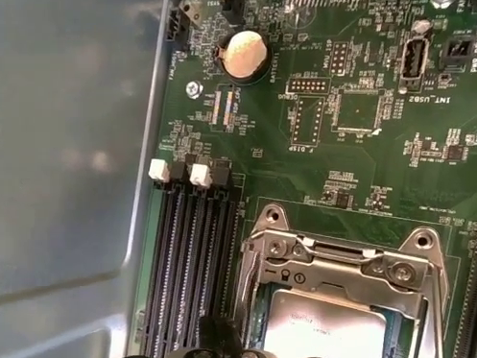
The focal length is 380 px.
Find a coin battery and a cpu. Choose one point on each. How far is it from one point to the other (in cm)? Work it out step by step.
Coin battery: at (246, 54), depth ≈ 15.8 cm
Cpu: at (327, 328), depth ≈ 14.2 cm
Gap in the image plane ≈ 11.4 cm
Depth gap = 15.8 - 14.2 = 1.6 cm
Straight-line distance = sqrt(gap in the image plane^2 + depth gap^2) = sqrt(11.4^2 + 1.6^2) = 11.5 cm
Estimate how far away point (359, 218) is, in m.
0.14
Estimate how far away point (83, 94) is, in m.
0.14
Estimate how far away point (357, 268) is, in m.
0.14
